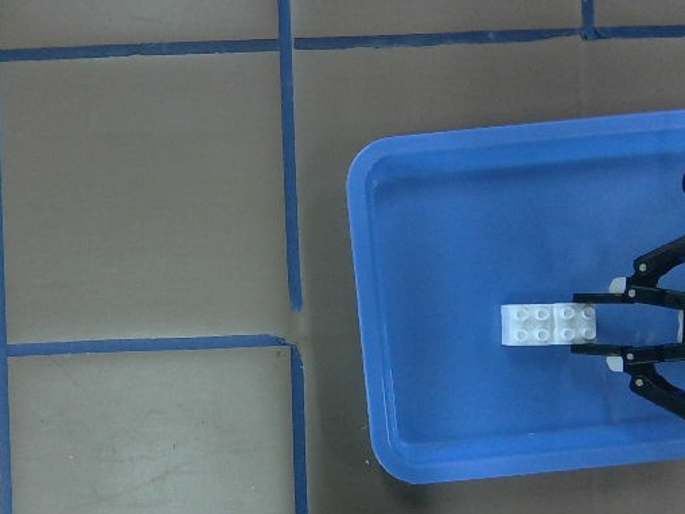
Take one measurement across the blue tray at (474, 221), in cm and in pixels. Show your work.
True span ≈ 26.2 cm
Edges: (524, 126), (555, 470)
Span in the image = sqrt((555 - 524)^2 + (470 - 126)^2) = 345 px
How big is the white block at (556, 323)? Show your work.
True span ≈ 7.1 cm
Edges: (502, 325), (595, 322)
Span in the image = sqrt((595 - 502)^2 + (325 - 322)^2) = 93 px
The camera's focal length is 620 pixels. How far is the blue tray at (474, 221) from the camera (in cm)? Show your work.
Depth = focal length * true span / span in the image = 620 * 26.2 / 345 = 47.1 cm
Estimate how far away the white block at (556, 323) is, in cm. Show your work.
Depth = focal length * true span / span in the image = 620 * 7.1 / 93 = 47.3 cm
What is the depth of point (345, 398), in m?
0.51
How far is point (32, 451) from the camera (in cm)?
51.1
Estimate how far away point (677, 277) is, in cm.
50.4
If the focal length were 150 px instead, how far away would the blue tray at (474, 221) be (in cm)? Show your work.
Depth = focal length * true span / span in the image = 150 * 26.2 / 345 = 11.4 cm
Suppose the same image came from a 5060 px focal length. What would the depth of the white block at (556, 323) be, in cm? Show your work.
Depth = focal length * true span / span in the image = 5060 * 7.1 / 93 = 386.3 cm
